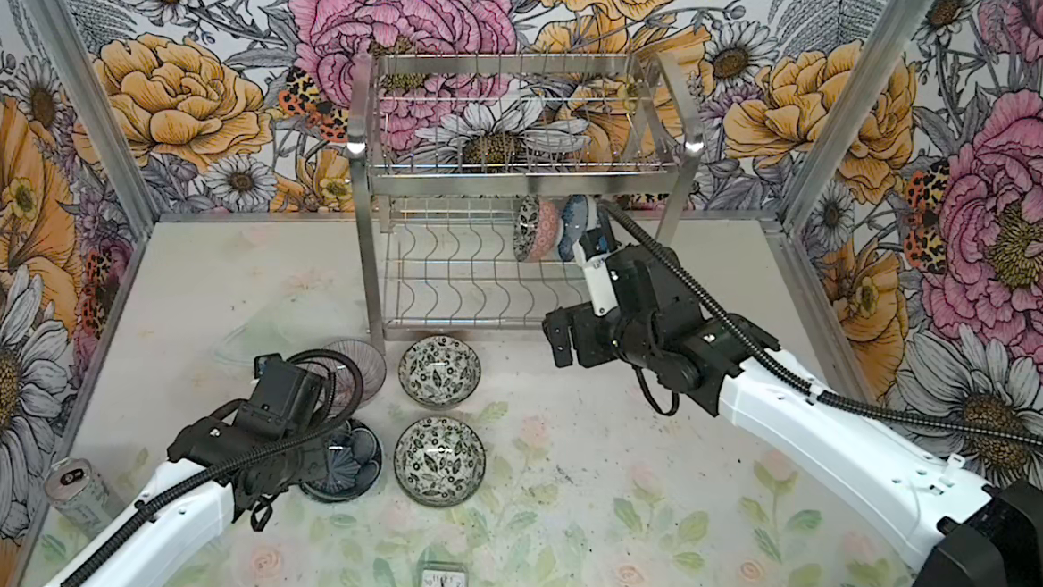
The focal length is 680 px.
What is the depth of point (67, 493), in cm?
75.3
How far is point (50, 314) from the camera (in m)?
0.963
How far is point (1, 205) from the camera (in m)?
0.855
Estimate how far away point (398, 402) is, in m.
0.982
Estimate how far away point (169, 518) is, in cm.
51.1
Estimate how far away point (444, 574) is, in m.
0.819
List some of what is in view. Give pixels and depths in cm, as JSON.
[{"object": "small square white clock", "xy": [444, 583], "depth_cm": 81.3}]
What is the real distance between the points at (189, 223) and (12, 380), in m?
0.436
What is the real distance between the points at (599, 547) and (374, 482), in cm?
29.8
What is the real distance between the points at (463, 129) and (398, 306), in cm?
31.8
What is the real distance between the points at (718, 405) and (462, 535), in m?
0.423
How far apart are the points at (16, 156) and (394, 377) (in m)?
0.577
